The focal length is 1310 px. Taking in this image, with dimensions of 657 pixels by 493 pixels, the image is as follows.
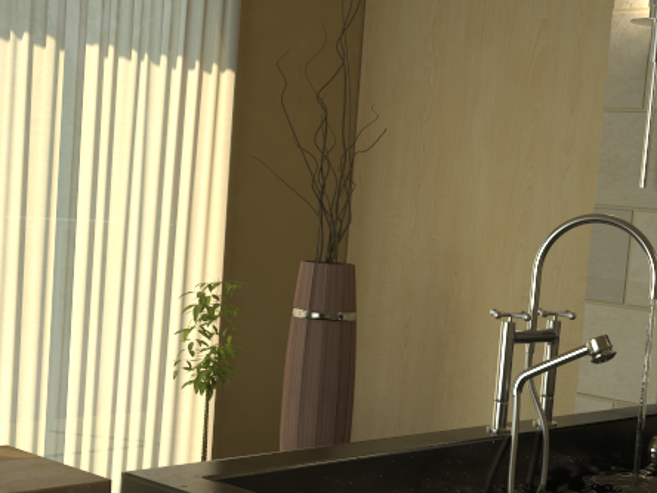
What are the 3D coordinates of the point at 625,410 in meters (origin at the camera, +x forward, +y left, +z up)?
(3.06, -0.70, -0.39)

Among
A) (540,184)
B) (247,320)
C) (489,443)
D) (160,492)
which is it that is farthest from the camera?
(247,320)

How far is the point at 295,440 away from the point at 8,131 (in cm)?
136

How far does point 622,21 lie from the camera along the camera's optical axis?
4198mm

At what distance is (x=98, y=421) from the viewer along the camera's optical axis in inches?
180

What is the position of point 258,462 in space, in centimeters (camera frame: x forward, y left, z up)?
(219, 12, -36)

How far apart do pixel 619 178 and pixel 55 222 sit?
184cm

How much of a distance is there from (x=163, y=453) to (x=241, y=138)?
1.21m

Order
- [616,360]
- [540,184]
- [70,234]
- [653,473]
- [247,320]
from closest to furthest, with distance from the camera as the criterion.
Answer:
1. [653,473]
2. [616,360]
3. [70,234]
4. [540,184]
5. [247,320]

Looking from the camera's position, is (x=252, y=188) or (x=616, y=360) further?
(x=252, y=188)

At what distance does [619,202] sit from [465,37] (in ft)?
3.81

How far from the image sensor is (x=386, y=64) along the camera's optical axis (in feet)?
17.5

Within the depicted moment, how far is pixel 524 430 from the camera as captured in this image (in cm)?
270

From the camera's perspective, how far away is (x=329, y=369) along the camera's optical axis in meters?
4.31

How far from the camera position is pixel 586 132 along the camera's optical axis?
15.3 ft

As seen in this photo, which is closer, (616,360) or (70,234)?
(616,360)

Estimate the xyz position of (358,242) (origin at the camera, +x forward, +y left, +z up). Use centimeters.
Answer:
(542, -13, 2)

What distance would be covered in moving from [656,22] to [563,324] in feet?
3.97

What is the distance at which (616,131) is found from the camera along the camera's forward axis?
420 cm

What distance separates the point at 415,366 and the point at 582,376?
1.05 meters

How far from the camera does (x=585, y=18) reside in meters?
4.68

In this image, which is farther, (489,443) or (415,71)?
(415,71)

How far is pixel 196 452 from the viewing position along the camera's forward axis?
491 cm
